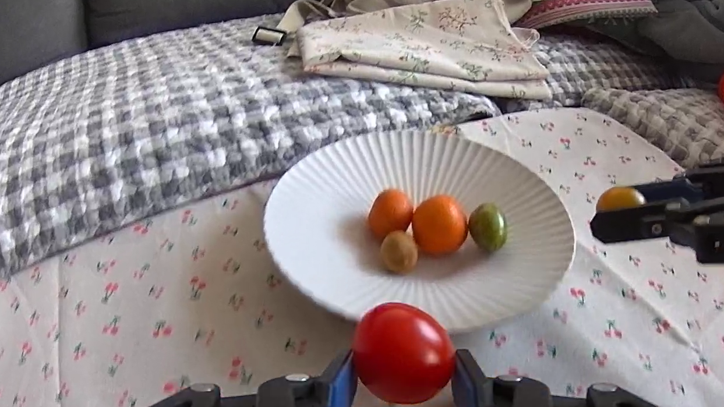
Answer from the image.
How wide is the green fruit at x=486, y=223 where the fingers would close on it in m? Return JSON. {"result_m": 0.027}
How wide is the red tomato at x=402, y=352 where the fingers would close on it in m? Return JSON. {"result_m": 0.034}
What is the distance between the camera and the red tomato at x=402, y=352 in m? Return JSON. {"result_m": 0.130}
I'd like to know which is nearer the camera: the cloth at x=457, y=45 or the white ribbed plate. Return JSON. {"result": "white ribbed plate"}
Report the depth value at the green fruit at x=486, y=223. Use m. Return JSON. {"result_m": 0.293}
